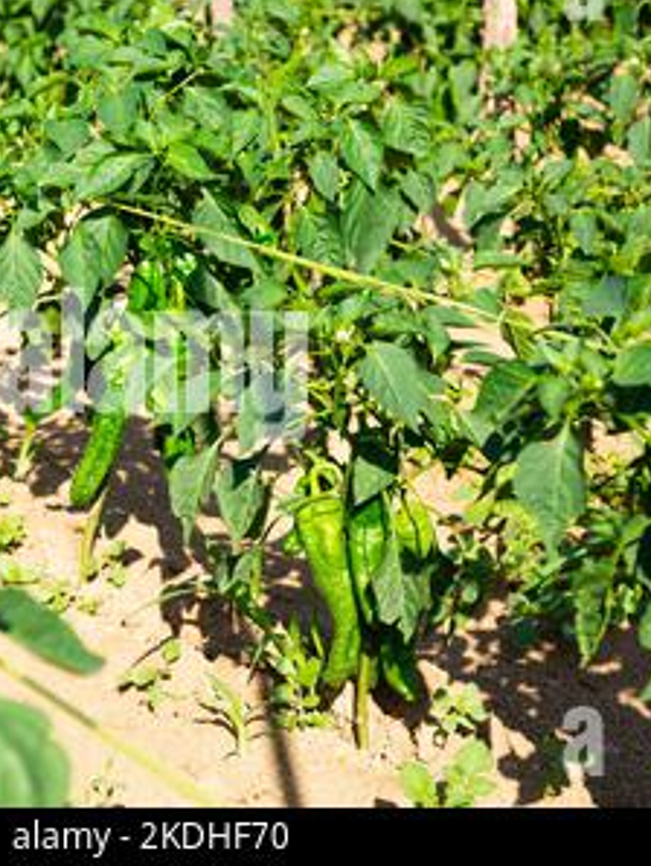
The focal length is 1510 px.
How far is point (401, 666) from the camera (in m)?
2.84
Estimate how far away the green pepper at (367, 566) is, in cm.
264.5
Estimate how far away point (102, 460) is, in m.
3.13
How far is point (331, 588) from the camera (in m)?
2.68
